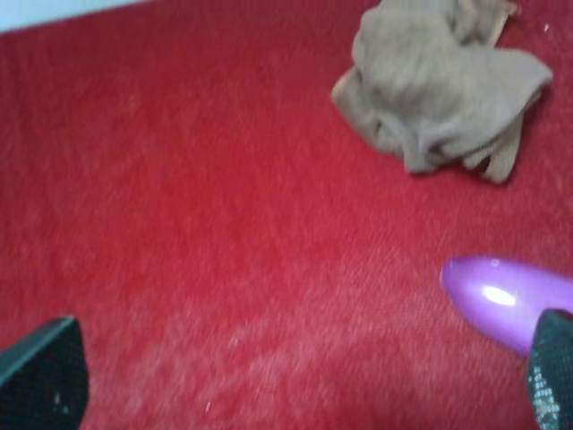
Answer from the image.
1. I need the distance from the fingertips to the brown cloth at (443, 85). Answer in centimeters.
22 centimetres
